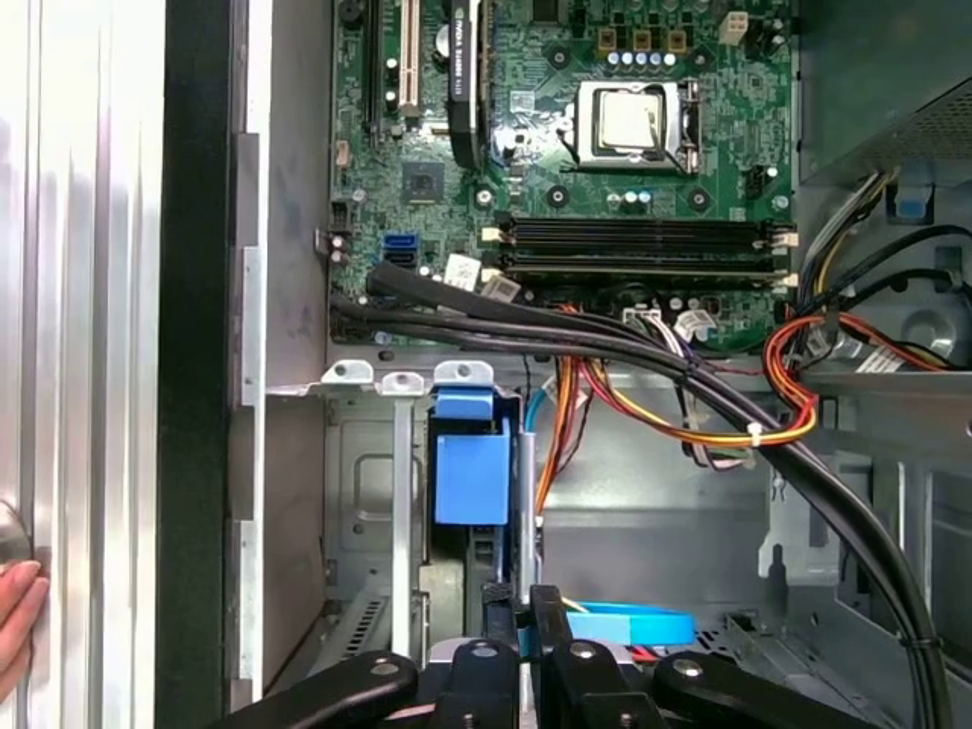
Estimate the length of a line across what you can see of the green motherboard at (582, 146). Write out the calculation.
True size ~ 24.7 cm
Edges: (331, 149), (792, 144)
Size in pixels = sqrt((792 - 331)**2 + (149 - 144)**2) = 461 px
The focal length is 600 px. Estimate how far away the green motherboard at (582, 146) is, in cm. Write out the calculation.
Distance from the camera = focal length * true size / size in pixels = 600 * 24.7 / 461 = 32.1 cm
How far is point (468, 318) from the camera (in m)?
0.25
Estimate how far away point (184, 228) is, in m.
0.16
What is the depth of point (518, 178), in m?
0.32
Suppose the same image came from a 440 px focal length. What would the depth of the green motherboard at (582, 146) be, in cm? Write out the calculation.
Distance from the camera = focal length * true size / size in pixels = 440 * 24.7 / 461 = 23.6 cm
